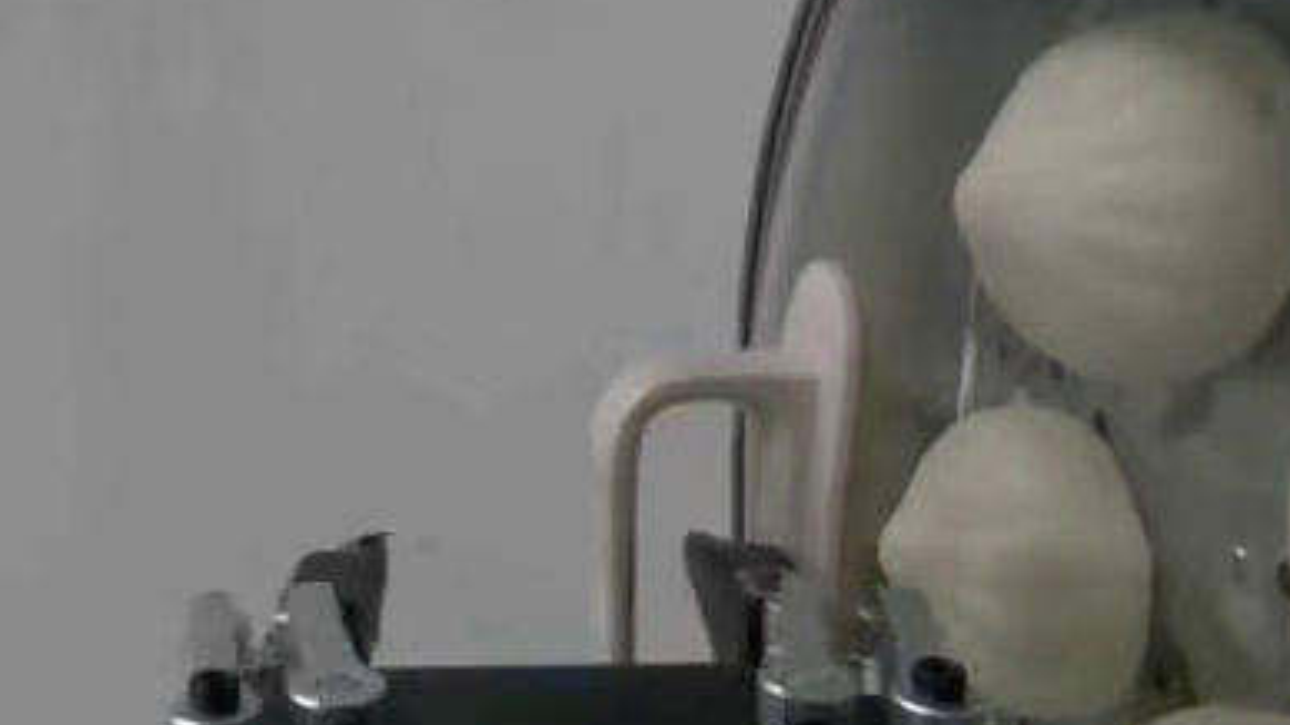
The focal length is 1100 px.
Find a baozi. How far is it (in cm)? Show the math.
Pixel: (1138, 194)
Edges: (1048, 359), (1252, 31)
Size in the image = √((1252 - 1048)² + (359 - 31)²) = 386 px
True size ≈ 7.5 cm
Distance from the camera = focal length · true size / size in the image = 1100 · 7.5 / 386 = 21.4 cm
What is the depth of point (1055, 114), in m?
0.222
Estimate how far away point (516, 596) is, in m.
0.516
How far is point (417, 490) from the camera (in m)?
0.514
